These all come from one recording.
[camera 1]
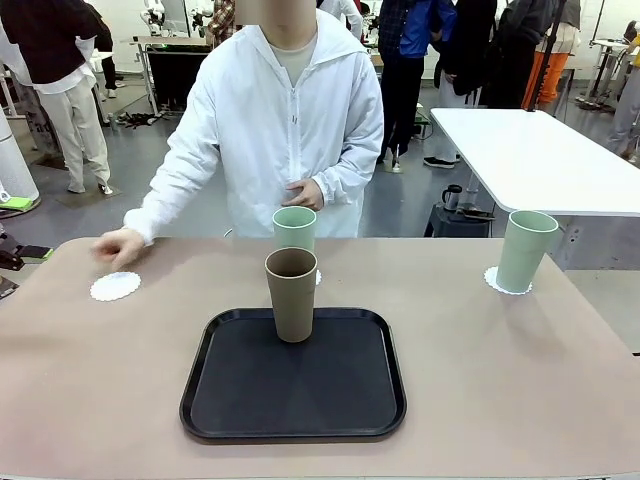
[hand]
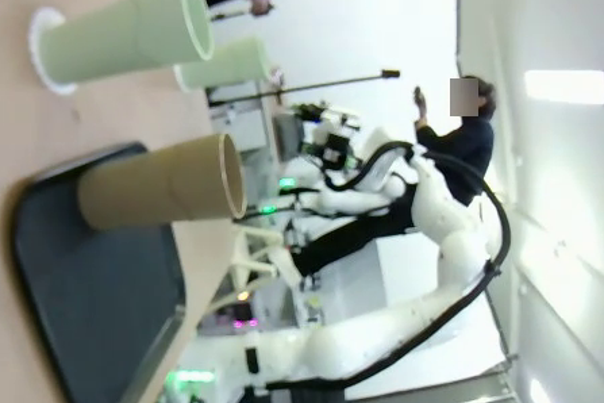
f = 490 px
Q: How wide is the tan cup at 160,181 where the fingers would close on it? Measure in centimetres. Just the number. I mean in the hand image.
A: 7.2
